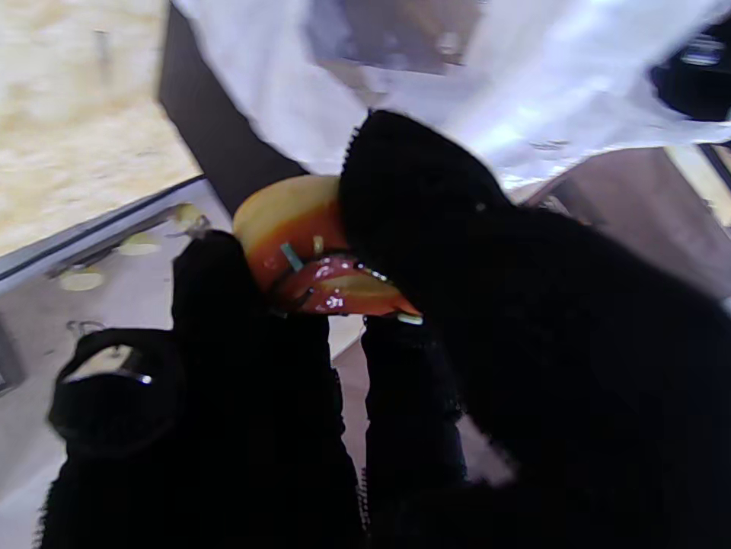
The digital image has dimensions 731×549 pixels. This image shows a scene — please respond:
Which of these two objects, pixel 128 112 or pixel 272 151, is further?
pixel 128 112

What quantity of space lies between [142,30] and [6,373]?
40.1cm

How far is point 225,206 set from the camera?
1.128 ft

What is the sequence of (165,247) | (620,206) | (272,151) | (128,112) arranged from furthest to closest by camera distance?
1. (620,206)
2. (165,247)
3. (128,112)
4. (272,151)

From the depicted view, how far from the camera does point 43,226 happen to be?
0.42 meters

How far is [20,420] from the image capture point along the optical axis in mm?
414

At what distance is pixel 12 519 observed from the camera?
1.268ft

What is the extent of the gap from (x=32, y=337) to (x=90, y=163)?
229 millimetres

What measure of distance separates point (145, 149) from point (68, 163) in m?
0.08

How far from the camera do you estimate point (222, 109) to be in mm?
273

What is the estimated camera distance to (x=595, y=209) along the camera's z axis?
38.86 inches

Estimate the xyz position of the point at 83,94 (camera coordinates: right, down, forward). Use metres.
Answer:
(-0.206, -0.131, 0.284)

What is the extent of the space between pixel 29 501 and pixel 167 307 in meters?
0.24

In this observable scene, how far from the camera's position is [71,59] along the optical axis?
25.1 centimetres

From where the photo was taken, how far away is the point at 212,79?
26.4 cm

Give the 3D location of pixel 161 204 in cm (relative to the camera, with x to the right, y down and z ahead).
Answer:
(-28.0, -9.5, 54.5)

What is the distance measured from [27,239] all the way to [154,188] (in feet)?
0.49

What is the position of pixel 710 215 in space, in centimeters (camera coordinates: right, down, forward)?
(82.8, -14.3, 107.3)

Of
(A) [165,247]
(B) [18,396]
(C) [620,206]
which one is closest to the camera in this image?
(B) [18,396]

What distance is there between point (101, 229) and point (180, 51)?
324 millimetres

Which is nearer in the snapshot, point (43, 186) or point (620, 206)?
point (43, 186)

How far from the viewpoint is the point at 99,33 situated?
0.25 meters

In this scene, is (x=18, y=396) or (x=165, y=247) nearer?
(x=18, y=396)
